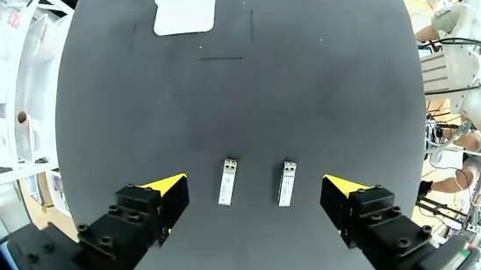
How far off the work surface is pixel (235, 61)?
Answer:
0.0 cm
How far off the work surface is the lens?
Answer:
21.0 cm
